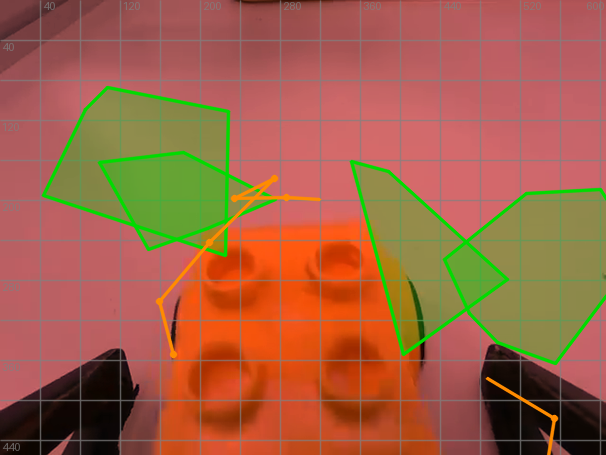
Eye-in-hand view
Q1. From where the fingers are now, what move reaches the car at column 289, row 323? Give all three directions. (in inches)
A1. 0.1in to the left; 1.0in up; 0.5in back

